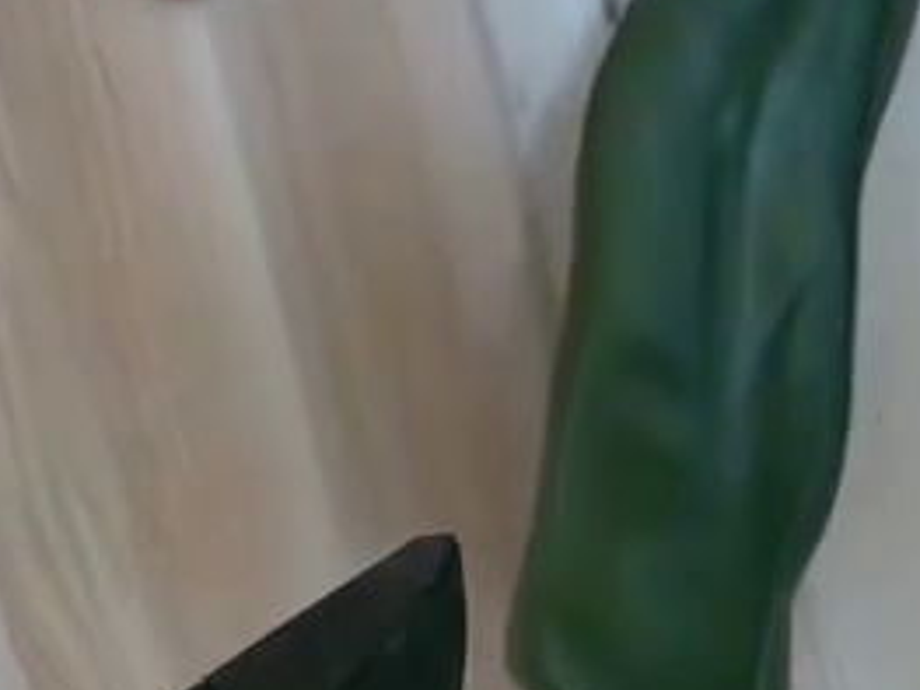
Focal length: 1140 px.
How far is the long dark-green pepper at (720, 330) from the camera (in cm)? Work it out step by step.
Physical size ≈ 3.2 cm
Opposite edges: (568, 302), (850, 355)
Size in the image = √((850 − 568)² + (355 − 302)²) = 287 px
Distance from the camera = focal length × physical size / size in the image = 1140 × 3.2 / 287 = 12.7 cm
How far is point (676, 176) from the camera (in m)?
0.125
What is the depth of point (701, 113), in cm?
12.4
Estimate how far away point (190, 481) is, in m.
0.147
